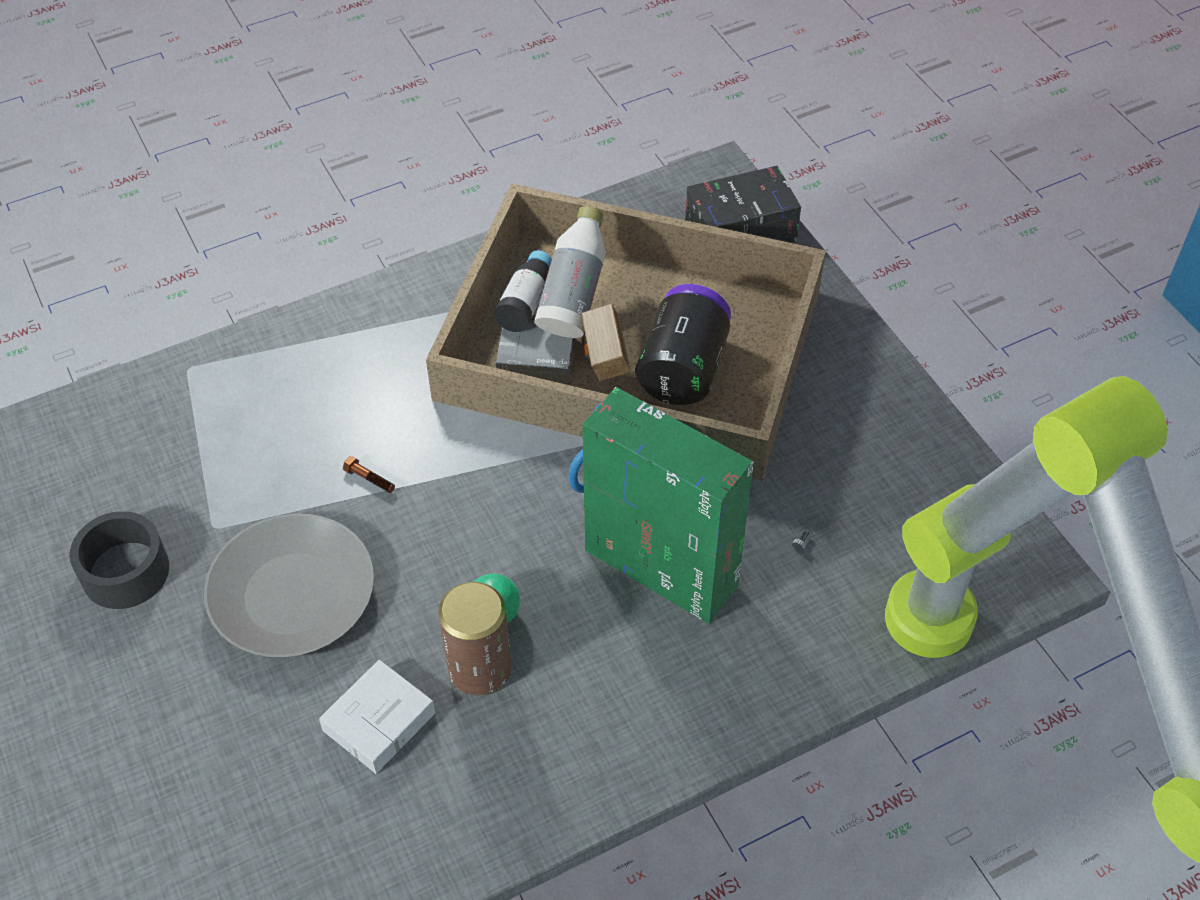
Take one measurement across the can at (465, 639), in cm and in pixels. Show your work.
Actual span ≈ 6.3 cm
Endpoints: (443, 642), (507, 635)
Span in pixels = sqrt((507 - 443)^2 + (642 - 635)^2) = 64 px
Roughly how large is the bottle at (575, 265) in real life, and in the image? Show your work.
Actual span ≈ 15.7 cm
Endpoints: (557, 334), (592, 208)
Span in pixels = sqrt((592 - 557)^2 + (334 - 208)^2) = 131 px
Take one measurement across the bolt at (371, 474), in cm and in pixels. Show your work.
Actual span ≈ 6.6 cm
Endpoints: (344, 461), (394, 486)
Span in pixels = sqrt((394 - 344)^2 + (486 - 461)^2) = 56 px
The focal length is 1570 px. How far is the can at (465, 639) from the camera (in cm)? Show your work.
Depth = focal length * actual span / span in pixels = 1570 * 6.3 / 64 = 154.5 cm
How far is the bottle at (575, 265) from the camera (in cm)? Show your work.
Depth = focal length * actual span / span in pixels = 1570 * 15.7 / 131 = 188.2 cm
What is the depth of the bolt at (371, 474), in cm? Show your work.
Depth = focal length * actual span / span in pixels = 1570 * 6.6 / 56 = 185.0 cm
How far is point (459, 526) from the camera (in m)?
1.742
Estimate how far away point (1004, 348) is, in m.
2.776
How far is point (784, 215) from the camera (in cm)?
195.4
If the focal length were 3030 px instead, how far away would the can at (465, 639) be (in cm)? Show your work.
Depth = focal length * actual span / span in pixels = 3030 * 6.3 / 64 = 298.3 cm
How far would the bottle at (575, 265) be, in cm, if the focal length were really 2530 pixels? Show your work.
Depth = focal length * actual span / span in pixels = 2530 * 15.7 / 131 = 303.2 cm
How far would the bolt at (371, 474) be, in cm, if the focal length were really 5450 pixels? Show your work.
Depth = focal length * actual span / span in pixels = 5450 * 6.6 / 56 = 642.3 cm
